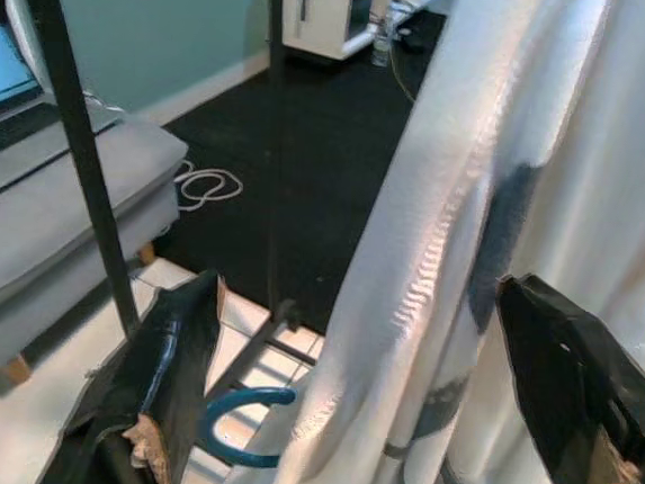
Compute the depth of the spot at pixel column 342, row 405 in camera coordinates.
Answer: 115 millimeters
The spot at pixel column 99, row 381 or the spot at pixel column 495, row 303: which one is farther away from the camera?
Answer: the spot at pixel column 495, row 303
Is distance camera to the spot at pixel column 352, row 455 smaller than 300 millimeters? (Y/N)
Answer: Y
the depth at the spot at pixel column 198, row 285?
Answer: 101 millimeters
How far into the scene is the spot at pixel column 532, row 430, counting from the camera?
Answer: 88 millimeters
